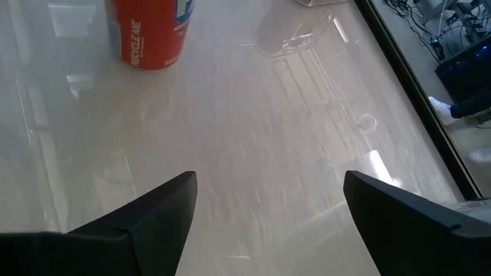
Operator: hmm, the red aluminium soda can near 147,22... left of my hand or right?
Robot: Left
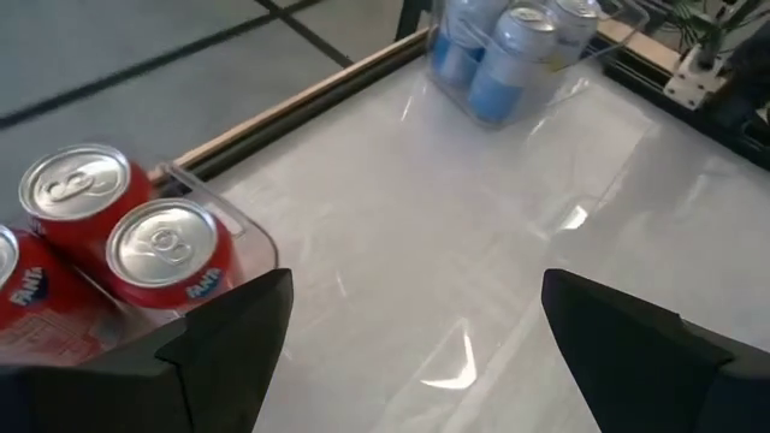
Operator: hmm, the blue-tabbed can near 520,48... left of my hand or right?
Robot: Right
